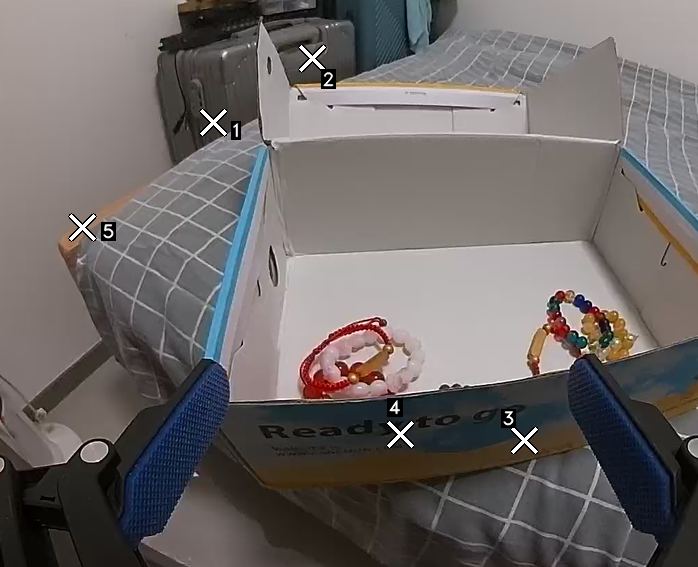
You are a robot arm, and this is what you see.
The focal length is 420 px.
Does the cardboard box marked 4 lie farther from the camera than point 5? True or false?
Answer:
false
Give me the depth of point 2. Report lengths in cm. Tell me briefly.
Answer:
86.4 centimeters, roughly.
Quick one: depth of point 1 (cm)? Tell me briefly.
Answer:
78.8 centimeters, roughly.
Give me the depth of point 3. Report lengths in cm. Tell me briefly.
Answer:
Point 3 sits about 21.8 centimeters away.
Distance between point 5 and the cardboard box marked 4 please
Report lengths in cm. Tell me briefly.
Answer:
Roughly 57.5 centimeters.
